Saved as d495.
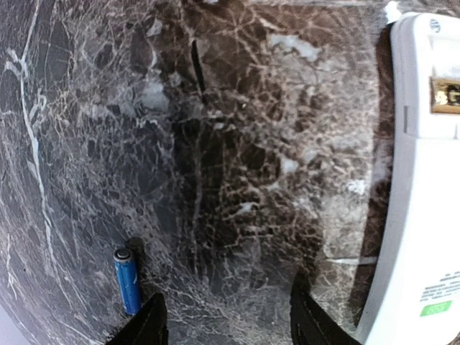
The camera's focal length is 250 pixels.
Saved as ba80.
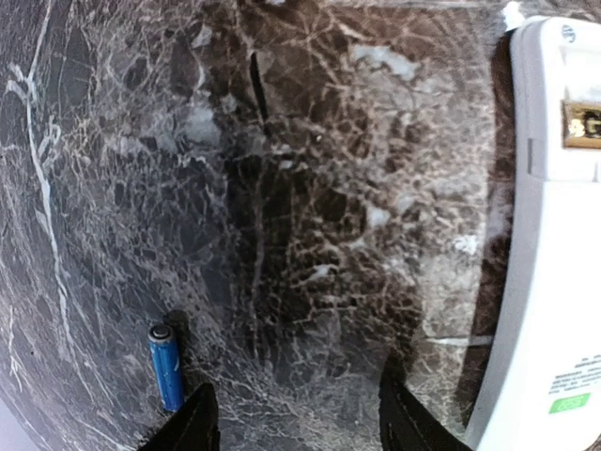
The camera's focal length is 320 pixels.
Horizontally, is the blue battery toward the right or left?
left

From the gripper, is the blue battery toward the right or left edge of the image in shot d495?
left

